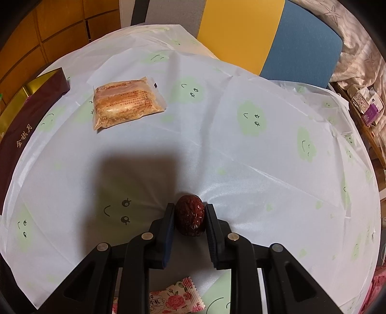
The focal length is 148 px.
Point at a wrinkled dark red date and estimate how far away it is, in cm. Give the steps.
Pixel: (190, 215)
Endpoints: (190, 194), (190, 236)
Apparent size = 236 - 194 = 42 px
Real size ≈ 3.2 cm
Depth = focal length · real size / apparent size = 148 · 3.2 / 42 = 11.3 cm
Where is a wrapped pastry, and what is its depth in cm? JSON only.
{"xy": [126, 106], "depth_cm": 13.9}
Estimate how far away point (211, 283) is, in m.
0.093
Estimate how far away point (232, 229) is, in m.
0.116
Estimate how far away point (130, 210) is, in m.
0.114
